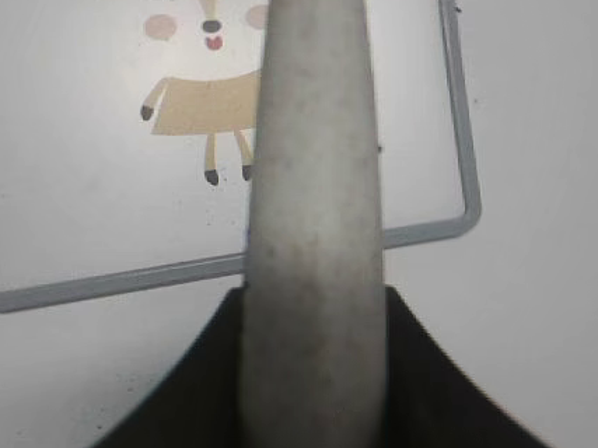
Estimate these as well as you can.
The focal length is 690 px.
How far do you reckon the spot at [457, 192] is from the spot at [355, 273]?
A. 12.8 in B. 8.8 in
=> B
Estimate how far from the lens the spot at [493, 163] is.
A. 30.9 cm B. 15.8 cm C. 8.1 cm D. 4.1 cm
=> A
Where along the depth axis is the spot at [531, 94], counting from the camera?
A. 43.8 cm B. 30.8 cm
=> B
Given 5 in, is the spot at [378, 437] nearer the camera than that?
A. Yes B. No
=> A
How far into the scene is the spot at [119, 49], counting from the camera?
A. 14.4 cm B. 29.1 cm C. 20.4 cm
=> B
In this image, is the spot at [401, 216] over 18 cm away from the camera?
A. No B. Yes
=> B
